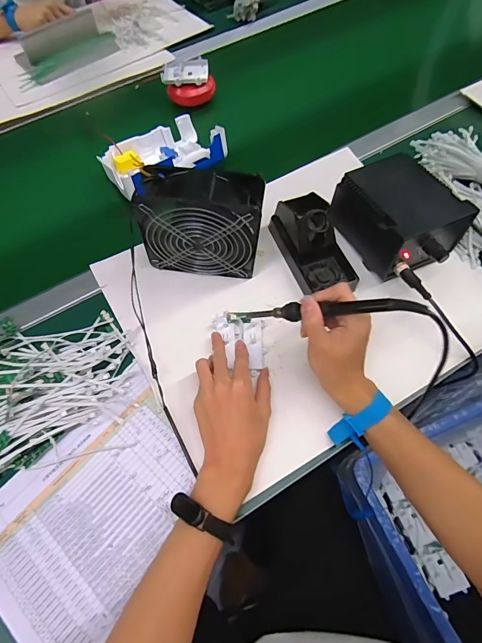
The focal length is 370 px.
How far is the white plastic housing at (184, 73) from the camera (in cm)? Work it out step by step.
Edge pixels: (161, 72), (209, 70)
True size parallel to the image plane ~ 8.9 cm
Apparent size = sqrt((209 - 161)**2 + (72 - 70)**2) = 48 px
Distance from the camera = focal length * true size / apparent size = 370 * 8.9 / 48 = 68.6 cm
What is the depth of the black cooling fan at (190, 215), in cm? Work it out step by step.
Edge pixels: (134, 218), (261, 218)
True size parallel to the image plane ~ 16.7 cm
Apparent size = 261 - 134 = 127 px
Distance from the camera = focal length * true size / apparent size = 370 * 16.7 / 127 = 48.7 cm
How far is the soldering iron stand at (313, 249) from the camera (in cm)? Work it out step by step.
Edge pixels: (291, 199), (327, 288)
True size parallel to the image plane ~ 13.5 cm
Apparent size = sqrt((327 - 291)**2 + (288 - 199)**2) = 96 px
Distance from the camera = focal length * true size / apparent size = 370 * 13.5 / 96 = 52.0 cm
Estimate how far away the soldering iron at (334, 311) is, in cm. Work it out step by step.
Edge pixels: (234, 314), (426, 307)
True size parallel to the image plane ~ 21.1 cm
Apparent size = sqrt((426 - 234)**2 + (314 - 307)**2) = 192 px
Distance from the camera = focal length * true size / apparent size = 370 * 21.1 / 192 = 40.7 cm
